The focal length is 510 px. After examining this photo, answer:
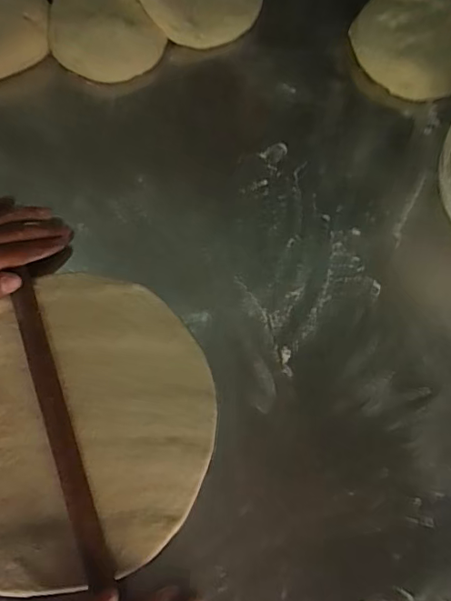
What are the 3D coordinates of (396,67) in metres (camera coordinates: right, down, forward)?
(0.182, -0.249, 0.543)

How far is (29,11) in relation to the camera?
0.537 meters

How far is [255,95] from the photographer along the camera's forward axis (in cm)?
55.9

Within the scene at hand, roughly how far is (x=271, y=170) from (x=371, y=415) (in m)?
0.260

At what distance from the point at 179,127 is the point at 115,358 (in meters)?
0.264

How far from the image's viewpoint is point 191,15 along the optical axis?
55.9 centimetres

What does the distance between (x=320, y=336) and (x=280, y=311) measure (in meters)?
0.043

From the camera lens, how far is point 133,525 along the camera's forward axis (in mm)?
429

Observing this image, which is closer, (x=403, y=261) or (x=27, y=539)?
(x=27, y=539)

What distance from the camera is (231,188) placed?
524mm

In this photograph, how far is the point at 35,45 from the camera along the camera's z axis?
0.537m

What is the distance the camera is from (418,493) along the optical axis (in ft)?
1.494

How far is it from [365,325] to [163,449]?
0.711ft

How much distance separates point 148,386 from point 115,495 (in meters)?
0.095

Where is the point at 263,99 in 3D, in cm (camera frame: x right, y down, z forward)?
(4.1, -22.3, 55.5)

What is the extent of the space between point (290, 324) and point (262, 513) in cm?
16.7

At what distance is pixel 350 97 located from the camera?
1.844 ft

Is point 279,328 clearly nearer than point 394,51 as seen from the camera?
Yes

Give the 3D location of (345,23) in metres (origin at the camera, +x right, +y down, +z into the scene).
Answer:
(0.136, -0.315, 0.570)

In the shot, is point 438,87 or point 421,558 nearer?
point 421,558

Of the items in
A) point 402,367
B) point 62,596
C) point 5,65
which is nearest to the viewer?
point 62,596

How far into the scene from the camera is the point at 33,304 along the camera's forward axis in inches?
18.10

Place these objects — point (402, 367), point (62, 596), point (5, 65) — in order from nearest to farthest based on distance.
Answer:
point (62, 596) < point (402, 367) < point (5, 65)
